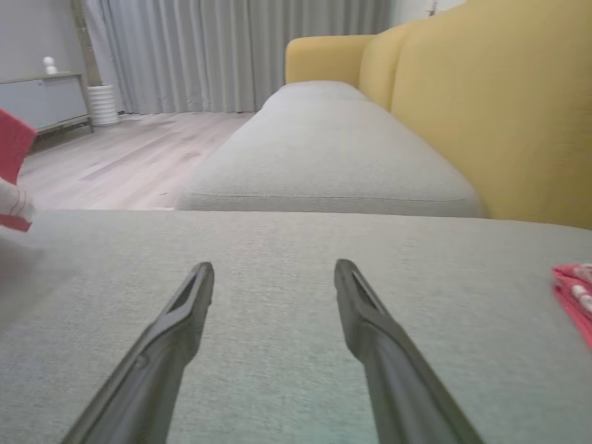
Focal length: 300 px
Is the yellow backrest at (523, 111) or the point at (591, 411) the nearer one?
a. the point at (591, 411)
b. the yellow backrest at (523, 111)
a. the point at (591, 411)
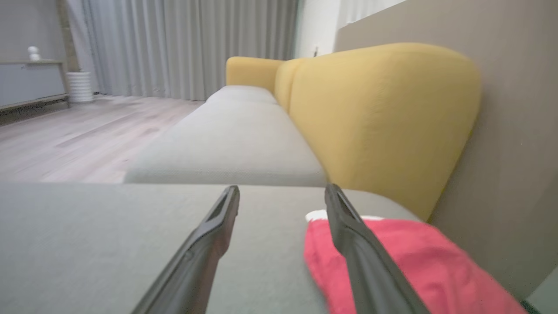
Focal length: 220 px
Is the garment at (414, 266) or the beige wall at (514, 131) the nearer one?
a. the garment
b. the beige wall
a. the garment
